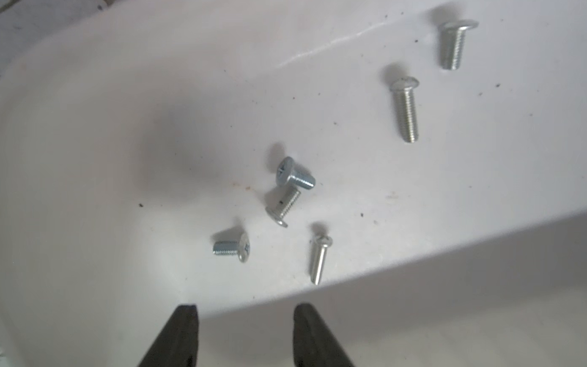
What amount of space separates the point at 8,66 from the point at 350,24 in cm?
14.0

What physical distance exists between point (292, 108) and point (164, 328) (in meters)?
0.081

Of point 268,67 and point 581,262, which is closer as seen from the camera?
point 268,67

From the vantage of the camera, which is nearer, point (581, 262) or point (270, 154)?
point (270, 154)

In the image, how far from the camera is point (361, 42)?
0.343ft

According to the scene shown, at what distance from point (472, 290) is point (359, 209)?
0.058 m

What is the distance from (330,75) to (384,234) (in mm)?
66

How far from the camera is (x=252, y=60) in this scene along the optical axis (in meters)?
0.104

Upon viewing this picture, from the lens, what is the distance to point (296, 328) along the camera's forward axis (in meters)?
0.100

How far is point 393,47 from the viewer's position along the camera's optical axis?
0.106 metres

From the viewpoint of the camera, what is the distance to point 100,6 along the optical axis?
0.323ft

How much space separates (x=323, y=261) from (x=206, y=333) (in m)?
0.065

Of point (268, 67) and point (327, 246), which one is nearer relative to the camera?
point (268, 67)

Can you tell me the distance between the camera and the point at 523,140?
0.120m

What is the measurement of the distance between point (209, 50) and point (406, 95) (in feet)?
0.248

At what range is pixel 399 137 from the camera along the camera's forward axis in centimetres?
11.7

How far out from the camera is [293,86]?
0.353 feet

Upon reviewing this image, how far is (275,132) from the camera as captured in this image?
112mm

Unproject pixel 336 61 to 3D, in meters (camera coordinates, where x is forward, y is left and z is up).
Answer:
(0.106, -0.015, 0.043)

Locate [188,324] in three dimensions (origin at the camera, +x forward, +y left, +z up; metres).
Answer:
(0.085, 0.032, -0.039)

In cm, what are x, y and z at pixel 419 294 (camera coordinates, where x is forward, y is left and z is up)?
(13.6, -5.3, -4.4)
